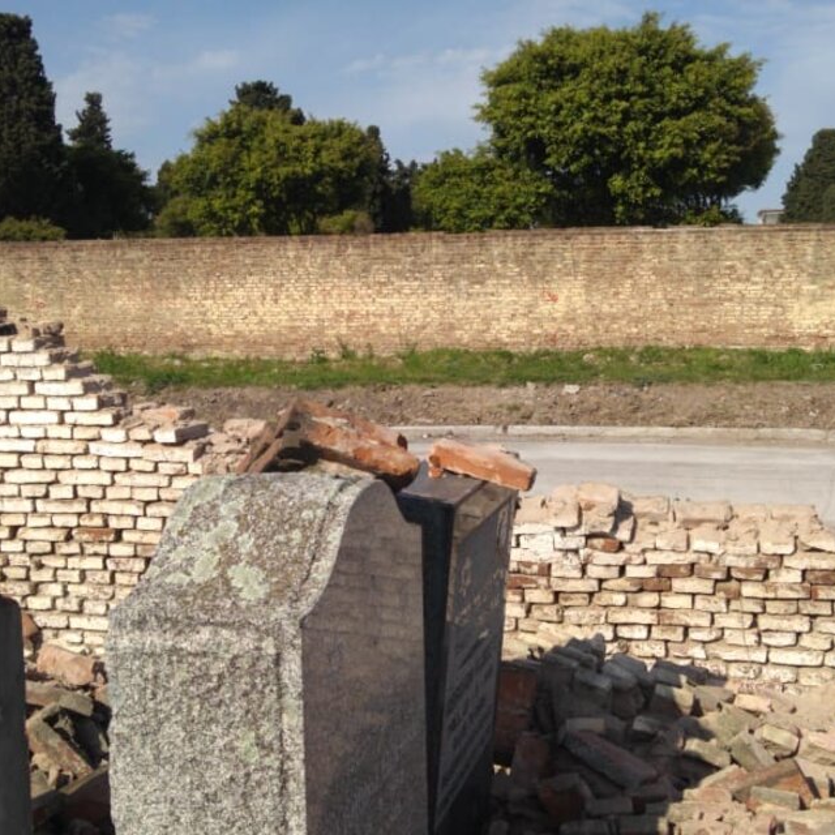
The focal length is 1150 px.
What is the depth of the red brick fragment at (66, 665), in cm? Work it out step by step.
Edges: (36, 656), (96, 677)
True size: about 32.3 cm
Size in pixels = sqrt((96 - 36)^2 + (677 - 656)^2) = 64 px
Distance = focal length * true size / size in pixels = 1150 * 32.3 / 64 = 580.4 cm
